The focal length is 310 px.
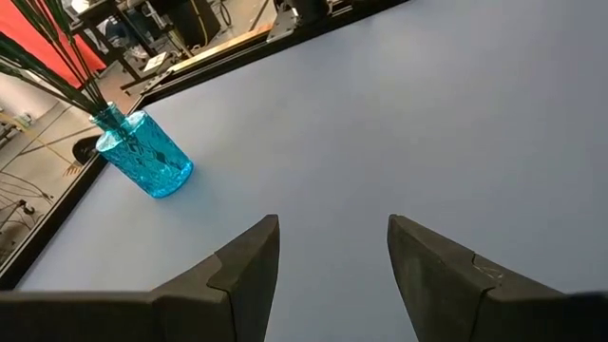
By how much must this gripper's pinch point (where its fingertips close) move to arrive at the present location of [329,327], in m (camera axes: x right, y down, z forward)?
(0.003, 0.072, 0.073)

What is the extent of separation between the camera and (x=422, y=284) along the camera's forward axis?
80mm

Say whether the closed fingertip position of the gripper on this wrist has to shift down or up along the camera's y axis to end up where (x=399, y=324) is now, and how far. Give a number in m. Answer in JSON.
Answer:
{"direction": "down", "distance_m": 0.064}

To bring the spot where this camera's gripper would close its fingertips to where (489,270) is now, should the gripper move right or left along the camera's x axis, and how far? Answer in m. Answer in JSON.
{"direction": "right", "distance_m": 0.029}

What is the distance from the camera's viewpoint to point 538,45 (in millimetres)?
274

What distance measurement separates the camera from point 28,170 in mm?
3360

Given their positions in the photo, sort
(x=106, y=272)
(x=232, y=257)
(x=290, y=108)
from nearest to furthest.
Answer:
1. (x=232, y=257)
2. (x=106, y=272)
3. (x=290, y=108)

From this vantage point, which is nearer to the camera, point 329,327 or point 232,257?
point 232,257

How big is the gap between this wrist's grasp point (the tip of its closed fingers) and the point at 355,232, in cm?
11.5

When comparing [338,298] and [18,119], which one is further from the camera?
[18,119]

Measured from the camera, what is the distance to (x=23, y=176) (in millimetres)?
3274

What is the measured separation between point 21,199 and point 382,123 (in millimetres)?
3606

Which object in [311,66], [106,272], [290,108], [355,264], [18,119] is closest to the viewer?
[355,264]

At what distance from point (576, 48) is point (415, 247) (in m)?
0.29

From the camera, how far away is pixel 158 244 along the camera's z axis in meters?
0.30

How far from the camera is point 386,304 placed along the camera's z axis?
0.586 ft

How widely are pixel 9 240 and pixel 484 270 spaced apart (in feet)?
10.66

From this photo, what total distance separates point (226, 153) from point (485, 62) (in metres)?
0.29

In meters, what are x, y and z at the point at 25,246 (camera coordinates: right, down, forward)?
(-0.346, 0.089, 0.374)

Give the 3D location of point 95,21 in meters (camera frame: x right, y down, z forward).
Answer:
(-2.362, -1.705, 3.401)

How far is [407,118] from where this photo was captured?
0.915 feet

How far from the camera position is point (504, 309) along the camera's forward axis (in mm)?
52

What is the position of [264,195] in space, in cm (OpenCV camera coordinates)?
(-3.9, 2.0, 28.7)

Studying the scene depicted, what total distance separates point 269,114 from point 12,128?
5.84 m

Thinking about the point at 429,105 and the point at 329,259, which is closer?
the point at 329,259

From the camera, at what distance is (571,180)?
0.602 ft

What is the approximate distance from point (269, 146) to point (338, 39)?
0.732ft
